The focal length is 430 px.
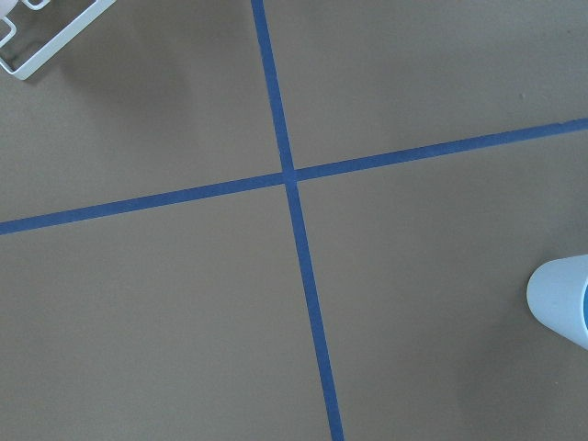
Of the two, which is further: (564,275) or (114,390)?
(114,390)

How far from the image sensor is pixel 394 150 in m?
0.356

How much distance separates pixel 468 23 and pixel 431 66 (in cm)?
4.9

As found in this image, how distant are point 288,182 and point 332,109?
7.1cm

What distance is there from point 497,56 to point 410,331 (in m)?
0.242

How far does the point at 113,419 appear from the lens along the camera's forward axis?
34.4 cm

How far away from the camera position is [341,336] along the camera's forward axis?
35.0 centimetres

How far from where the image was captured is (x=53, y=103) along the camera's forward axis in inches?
13.83

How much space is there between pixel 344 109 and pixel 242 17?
0.378 ft

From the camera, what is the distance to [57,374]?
1.129 ft

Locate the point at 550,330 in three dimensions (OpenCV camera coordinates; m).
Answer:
(0.213, 0.089, 0.355)

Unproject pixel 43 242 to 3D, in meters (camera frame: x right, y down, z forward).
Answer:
(-0.204, 0.016, 0.347)

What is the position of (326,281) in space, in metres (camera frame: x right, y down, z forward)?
(0.026, 0.048, 0.351)

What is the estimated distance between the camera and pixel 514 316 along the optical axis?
13.95 inches

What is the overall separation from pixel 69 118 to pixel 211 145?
119mm

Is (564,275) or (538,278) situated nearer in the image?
(564,275)

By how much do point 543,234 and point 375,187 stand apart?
0.146 meters

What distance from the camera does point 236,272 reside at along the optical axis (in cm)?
35.0

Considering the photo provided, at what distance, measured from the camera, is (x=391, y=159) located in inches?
13.99

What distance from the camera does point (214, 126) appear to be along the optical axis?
1.159ft
